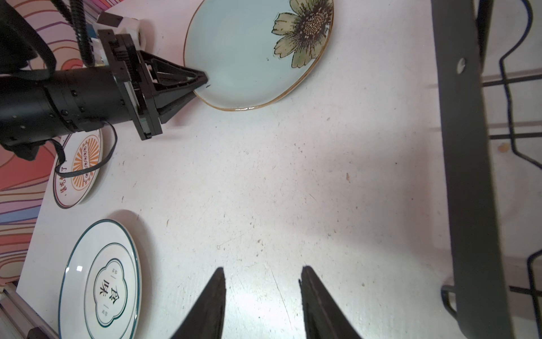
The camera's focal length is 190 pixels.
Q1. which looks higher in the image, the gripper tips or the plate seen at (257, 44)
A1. The plate seen at (257, 44)

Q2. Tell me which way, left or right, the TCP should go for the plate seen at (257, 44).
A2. Left

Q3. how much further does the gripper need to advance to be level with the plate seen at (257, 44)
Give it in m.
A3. 0.242 m

